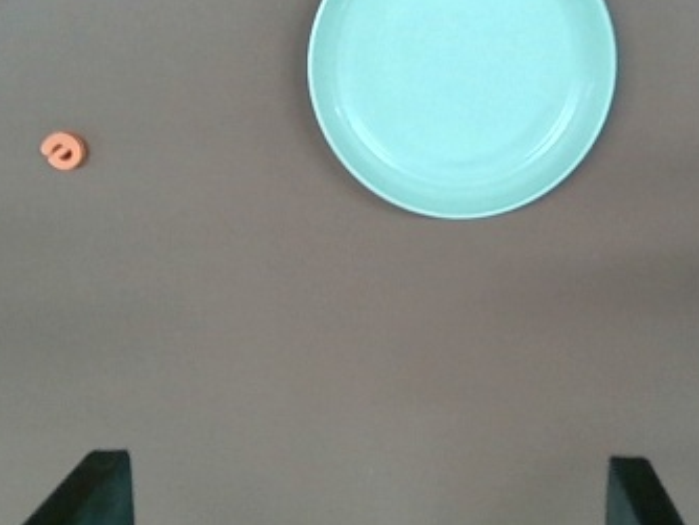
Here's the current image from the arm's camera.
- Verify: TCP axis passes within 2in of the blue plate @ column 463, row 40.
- No
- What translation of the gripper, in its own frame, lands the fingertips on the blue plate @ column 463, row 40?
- Right by 1.4in, then up by 4.3in, then forward by 15.1in
